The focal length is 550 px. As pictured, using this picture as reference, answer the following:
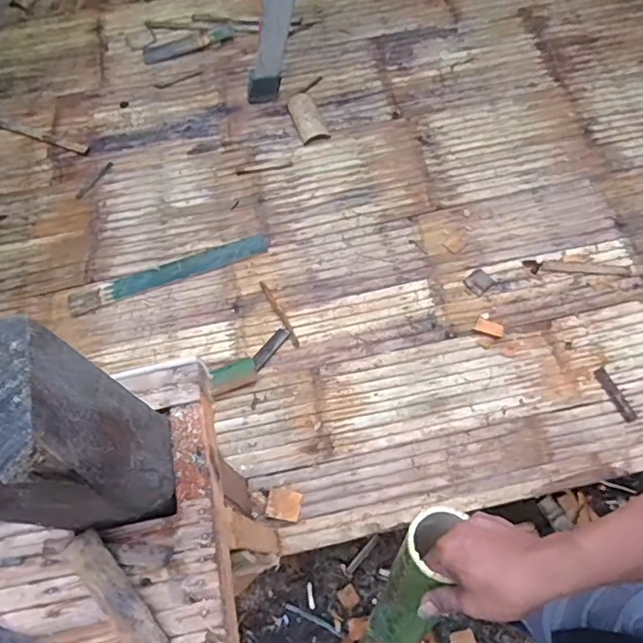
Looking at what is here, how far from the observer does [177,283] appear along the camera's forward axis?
1.212 m

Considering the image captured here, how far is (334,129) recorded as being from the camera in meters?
1.421

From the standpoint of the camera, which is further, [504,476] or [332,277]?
[332,277]

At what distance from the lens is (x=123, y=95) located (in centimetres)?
152.0

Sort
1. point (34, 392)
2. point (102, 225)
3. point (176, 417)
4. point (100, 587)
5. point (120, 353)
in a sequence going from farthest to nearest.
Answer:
point (102, 225) > point (120, 353) > point (176, 417) > point (100, 587) > point (34, 392)

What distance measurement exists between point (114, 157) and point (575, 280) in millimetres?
1152

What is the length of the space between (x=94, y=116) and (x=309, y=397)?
3.331ft

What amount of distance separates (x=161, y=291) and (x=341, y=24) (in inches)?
39.37

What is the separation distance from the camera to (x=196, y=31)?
1.626m

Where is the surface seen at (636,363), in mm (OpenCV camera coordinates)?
(617, 82, 1072)

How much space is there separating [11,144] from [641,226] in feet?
5.192

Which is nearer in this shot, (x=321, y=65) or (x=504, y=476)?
(x=504, y=476)

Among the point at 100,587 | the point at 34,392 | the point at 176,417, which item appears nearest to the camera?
the point at 34,392

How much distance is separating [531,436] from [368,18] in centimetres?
130.3

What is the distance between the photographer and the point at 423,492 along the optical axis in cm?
97.8

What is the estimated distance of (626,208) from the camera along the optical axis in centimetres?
124.5

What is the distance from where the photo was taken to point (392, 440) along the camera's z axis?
1023 mm

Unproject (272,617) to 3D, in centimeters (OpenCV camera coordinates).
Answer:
(-10.9, 64.9, 120.2)

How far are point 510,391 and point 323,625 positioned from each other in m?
0.643

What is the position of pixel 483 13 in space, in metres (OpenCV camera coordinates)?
(0.474, -0.903, 1.603)

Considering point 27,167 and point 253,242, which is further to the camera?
point 27,167

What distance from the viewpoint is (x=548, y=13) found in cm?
157.7

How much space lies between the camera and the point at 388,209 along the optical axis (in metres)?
1.281
